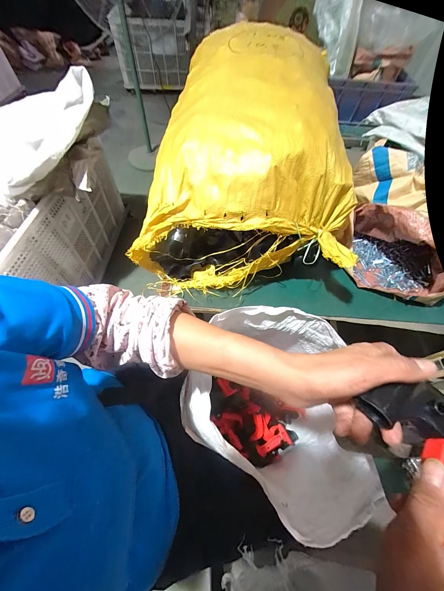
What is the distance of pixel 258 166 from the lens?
35.2 centimetres

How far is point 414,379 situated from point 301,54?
443 mm

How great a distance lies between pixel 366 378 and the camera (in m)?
0.18

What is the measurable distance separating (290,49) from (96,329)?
45.0cm

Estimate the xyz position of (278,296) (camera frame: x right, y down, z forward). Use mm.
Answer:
(123, 3, 506)

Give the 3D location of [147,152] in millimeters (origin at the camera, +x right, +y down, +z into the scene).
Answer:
(-327, -630, 1021)

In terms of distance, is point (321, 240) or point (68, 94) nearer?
point (321, 240)

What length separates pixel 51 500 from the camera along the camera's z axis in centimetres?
16.7

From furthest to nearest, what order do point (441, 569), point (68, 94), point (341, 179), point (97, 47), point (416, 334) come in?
point (97, 47), point (68, 94), point (416, 334), point (341, 179), point (441, 569)

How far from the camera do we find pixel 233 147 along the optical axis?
1.171ft

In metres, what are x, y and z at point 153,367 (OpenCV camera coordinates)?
(-0.079, 0.083, 0.266)

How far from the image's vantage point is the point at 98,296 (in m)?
0.26

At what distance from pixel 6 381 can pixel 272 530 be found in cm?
50.0

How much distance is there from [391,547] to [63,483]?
234 mm

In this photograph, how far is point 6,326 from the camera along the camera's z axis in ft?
0.59

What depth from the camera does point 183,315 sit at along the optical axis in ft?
0.89

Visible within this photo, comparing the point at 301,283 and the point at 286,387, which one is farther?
the point at 301,283

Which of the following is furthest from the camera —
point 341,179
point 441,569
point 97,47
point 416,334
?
point 97,47

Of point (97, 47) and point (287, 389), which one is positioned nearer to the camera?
point (287, 389)

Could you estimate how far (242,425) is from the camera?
2.102 feet

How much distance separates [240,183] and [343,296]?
32.2 centimetres

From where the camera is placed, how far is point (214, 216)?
16.06 inches

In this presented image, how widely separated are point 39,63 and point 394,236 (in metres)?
1.12
